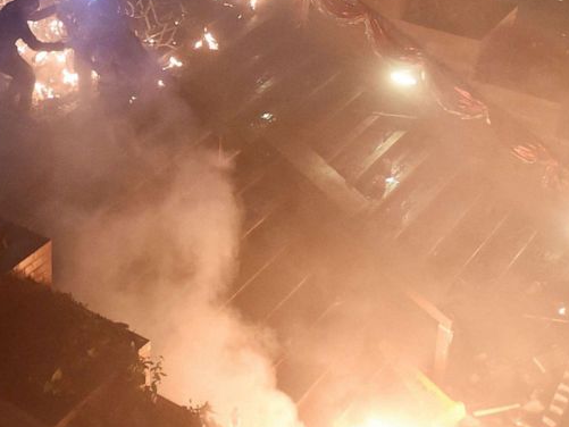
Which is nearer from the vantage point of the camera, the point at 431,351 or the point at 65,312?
the point at 65,312

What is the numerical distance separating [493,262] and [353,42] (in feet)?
10.7

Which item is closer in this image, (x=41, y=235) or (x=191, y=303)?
(x=41, y=235)

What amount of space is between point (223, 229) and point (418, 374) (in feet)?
8.19

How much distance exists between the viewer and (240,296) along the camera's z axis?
33.8 feet

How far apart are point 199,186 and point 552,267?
466 centimetres

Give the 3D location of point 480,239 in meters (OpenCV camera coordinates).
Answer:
(2.37, 0.30, 12.53)

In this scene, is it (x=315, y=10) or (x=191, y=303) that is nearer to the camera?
(x=191, y=303)

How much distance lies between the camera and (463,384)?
37.0ft

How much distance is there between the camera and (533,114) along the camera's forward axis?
12817mm

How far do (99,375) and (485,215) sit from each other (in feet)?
22.3

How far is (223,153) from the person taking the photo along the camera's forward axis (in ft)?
36.6

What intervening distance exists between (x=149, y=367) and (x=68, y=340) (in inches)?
26.1

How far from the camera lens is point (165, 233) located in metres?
10.2

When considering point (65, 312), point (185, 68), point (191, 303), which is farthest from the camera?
point (185, 68)

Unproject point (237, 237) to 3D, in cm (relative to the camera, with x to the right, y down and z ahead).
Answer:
(-50, 26, 1067)

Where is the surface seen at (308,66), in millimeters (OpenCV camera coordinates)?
(301, -1865, 12742)

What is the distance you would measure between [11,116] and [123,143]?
1.25 meters

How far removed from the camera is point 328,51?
42.8 feet

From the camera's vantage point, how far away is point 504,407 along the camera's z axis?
36.3 ft

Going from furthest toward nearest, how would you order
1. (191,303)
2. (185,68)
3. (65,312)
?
1. (185,68)
2. (191,303)
3. (65,312)

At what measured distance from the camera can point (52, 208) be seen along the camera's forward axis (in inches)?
374

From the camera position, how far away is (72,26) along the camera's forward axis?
11205 mm
